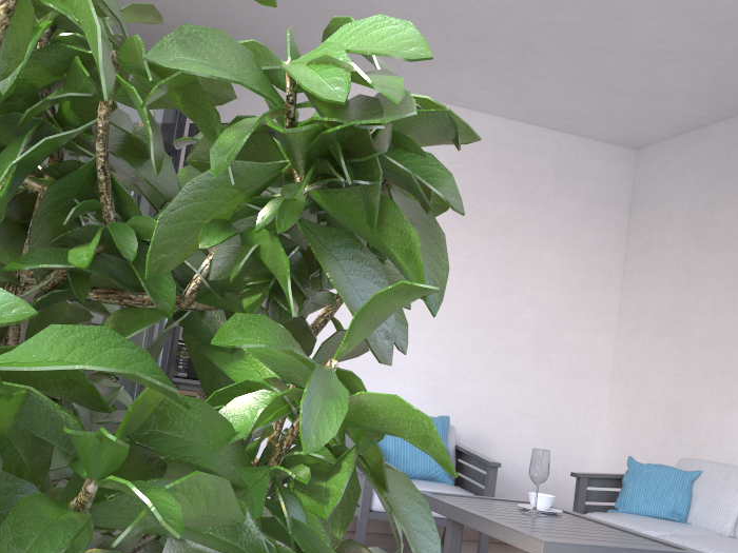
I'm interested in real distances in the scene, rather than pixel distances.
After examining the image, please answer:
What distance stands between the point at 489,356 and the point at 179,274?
607cm

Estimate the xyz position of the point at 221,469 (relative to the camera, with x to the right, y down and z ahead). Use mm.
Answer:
(-43, 57, 276)

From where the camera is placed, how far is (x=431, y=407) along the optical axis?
6183mm

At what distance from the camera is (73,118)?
35cm

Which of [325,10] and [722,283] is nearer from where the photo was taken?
[325,10]

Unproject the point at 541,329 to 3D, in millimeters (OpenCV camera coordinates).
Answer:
(1201, 368, 6481)

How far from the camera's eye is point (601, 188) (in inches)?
264

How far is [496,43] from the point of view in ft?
17.1

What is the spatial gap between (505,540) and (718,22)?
2.75 metres

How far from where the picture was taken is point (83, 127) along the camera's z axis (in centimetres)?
33

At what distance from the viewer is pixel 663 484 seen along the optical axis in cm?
520

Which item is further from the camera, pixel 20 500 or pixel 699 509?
pixel 699 509

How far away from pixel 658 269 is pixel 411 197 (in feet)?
20.5

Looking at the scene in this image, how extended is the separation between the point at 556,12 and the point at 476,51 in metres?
0.74

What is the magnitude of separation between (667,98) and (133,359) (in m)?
5.86

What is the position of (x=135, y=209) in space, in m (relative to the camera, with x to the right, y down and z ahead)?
(-0.09, -0.03, 0.35)

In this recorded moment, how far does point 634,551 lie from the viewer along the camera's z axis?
10.9ft

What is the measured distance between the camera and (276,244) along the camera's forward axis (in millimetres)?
311

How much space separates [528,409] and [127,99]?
6256mm

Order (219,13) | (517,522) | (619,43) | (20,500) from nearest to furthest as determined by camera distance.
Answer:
(20,500) < (517,522) < (619,43) < (219,13)

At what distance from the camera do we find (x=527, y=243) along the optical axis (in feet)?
21.3

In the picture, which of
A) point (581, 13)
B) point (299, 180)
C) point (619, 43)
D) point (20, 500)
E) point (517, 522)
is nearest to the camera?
point (20, 500)

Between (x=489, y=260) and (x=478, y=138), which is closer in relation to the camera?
(x=478, y=138)
